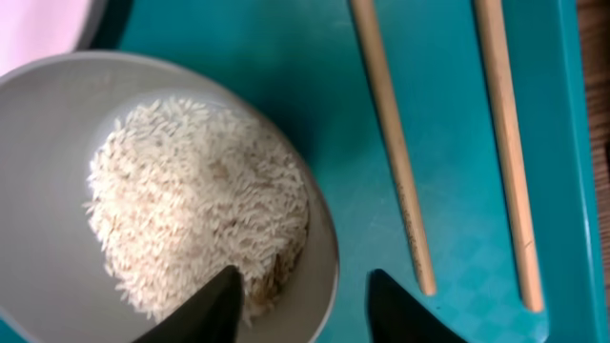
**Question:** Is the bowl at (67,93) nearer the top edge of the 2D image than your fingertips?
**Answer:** yes

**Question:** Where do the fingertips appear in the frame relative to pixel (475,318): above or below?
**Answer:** above

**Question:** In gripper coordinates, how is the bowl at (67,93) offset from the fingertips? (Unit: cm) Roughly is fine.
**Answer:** left by 7 centimetres; up by 5 centimetres; forward by 2 centimetres

